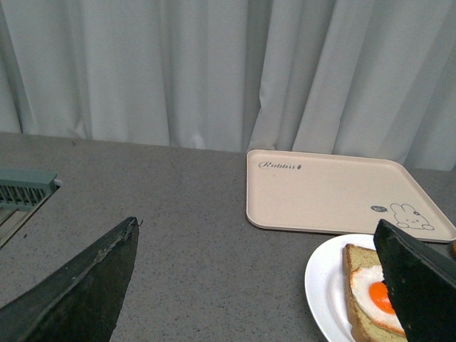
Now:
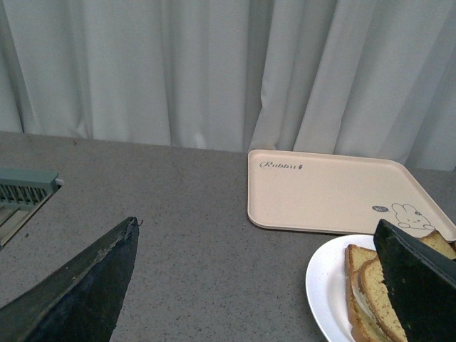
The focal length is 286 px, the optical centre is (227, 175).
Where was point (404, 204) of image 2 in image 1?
[403, 204]
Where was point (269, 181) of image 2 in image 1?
[268, 181]
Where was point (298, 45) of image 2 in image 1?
[296, 45]
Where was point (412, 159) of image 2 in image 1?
[411, 159]
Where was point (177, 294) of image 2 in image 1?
[176, 295]
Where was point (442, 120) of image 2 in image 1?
[441, 119]
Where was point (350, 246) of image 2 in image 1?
[347, 245]
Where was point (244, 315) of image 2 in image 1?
[243, 316]
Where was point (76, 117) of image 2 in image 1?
[75, 118]
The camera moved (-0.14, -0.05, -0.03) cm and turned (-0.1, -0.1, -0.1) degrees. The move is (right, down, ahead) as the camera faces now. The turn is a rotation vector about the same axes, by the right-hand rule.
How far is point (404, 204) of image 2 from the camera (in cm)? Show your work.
In image 1: (403, 204)
Lens distortion: small
Corrected for the turn = (403, 204) rotated by (0.1, 0.1, 0.1) degrees = (404, 204)
Shift in x = 404 − 404 = 0 px, too small to triangulate
Depth ≈ 57.1 cm
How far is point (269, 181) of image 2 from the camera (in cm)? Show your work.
In image 1: (268, 181)
Lens distortion: small
Corrected for the turn = (268, 181) rotated by (0.1, 0.1, 0.1) degrees = (268, 181)
Shift in x = 268 − 269 = -1 px, too small to triangulate
Depth ≈ 60.6 cm
